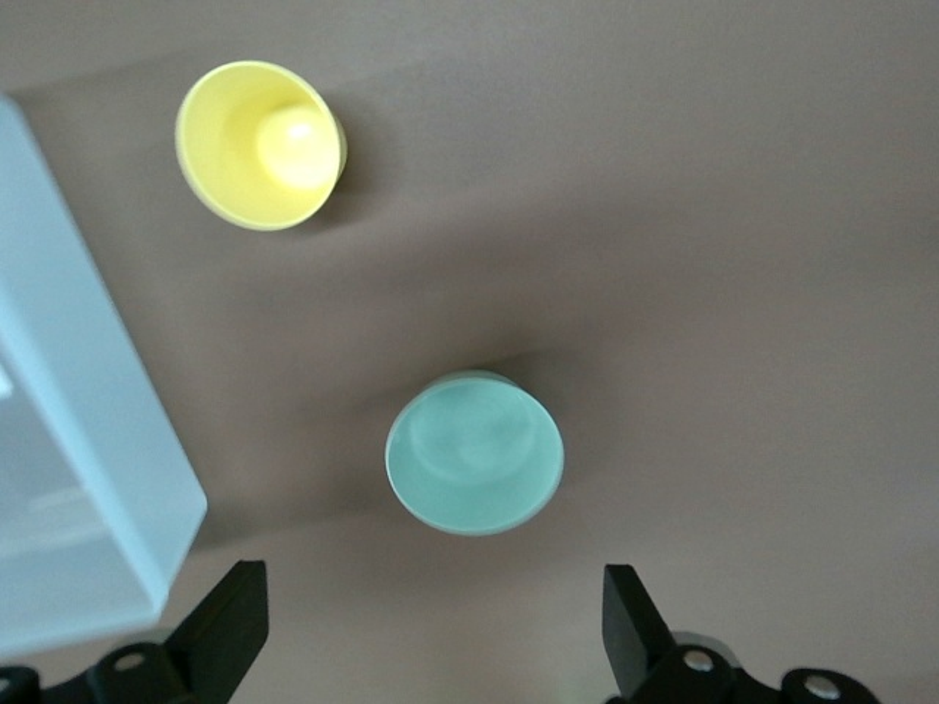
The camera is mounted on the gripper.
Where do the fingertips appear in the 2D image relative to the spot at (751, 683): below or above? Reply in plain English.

The fingertips appear above the spot at (751, 683) in the 2D image.

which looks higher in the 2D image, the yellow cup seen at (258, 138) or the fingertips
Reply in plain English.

The yellow cup seen at (258, 138) is higher in the 2D image.

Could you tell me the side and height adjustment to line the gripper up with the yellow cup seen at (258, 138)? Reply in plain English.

To center the yellow cup seen at (258, 138) on the tool axis, the gripper moves 0.121 m to the left and 0.180 m up.

